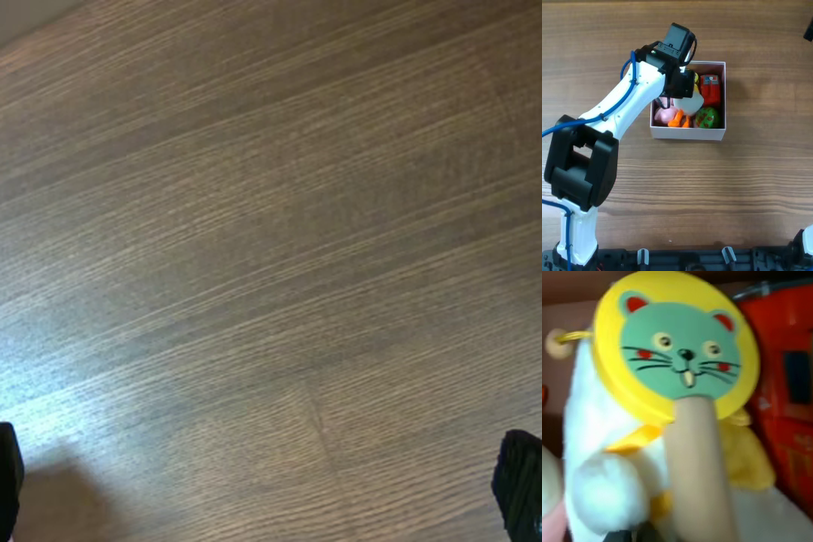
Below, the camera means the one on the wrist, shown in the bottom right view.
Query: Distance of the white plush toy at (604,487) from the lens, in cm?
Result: 8.9 centimeters.
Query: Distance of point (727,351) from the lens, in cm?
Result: 11.0 centimeters.
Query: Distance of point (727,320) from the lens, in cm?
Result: 11.5 centimeters.
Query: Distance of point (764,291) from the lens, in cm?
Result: 13.8 centimeters.
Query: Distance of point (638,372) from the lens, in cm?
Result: 9.7 centimeters.
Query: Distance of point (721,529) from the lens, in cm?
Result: 8.6 centimeters.
